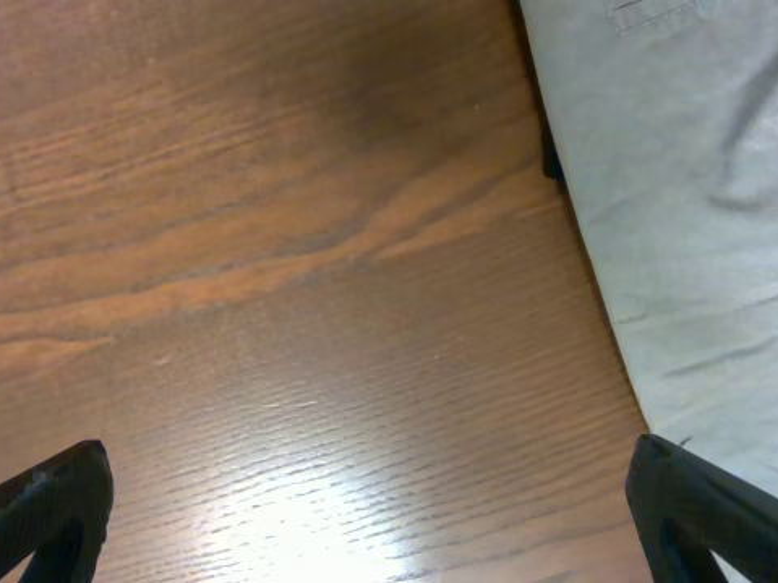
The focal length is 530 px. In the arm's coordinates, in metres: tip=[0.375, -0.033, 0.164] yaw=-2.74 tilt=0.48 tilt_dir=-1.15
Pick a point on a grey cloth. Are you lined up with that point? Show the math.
Grey cloth: at (717, 96)
Where the gripper would land: (369, 374)
Gap right in the picture ≈ 0.151 m
Gap up in the picture ≈ 0.127 m
Picture right, in the arm's axes = (cos(yaw), sin(yaw)) = (cos(-2.74), sin(-2.74)) = (-0.920, -0.391)
Picture up, in the arm's axes = (-sin(yaw), cos(yaw)) = (0.391, -0.920)
Move = gap right × picture right + gap up × picture up = 0.151 × (-0.920, -0.391) + 0.127 × (0.391, -0.920) = (-0.089, -0.176) m
New position = tip + move = (0.375, -0.033) + (-0.089, -0.176) = (0.286, -0.209) m
Length of the move = √((-0.089)² + (-0.176)²) = 0.197 m
Lined up (within 0.02 m)? 0.197 ≥ 0.02, so no
